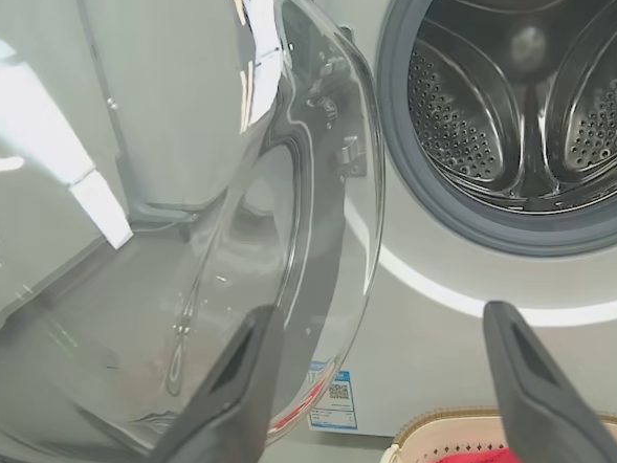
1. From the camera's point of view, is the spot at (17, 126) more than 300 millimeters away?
no
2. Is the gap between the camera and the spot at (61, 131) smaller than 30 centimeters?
yes
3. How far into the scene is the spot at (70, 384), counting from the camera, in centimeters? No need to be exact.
Approximately 22 centimeters.
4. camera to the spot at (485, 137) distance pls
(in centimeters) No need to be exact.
It's about 79 centimeters away.
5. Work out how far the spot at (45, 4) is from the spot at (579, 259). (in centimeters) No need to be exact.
Looks like 46 centimeters.
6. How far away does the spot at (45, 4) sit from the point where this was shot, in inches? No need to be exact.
8 inches.
